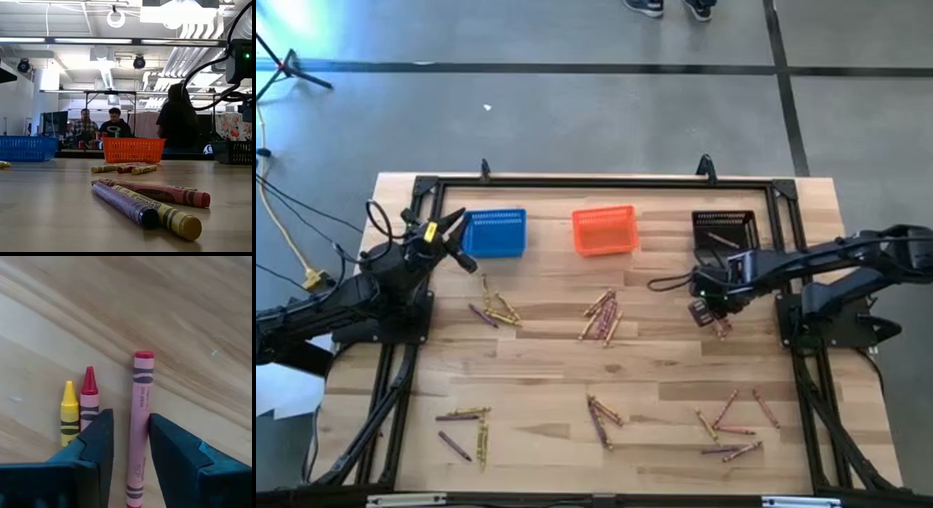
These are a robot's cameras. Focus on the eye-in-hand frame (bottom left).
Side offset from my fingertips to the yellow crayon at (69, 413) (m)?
0.031 m to the left
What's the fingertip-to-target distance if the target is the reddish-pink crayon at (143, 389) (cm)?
1.7 cm
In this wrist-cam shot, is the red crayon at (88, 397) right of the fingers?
nope
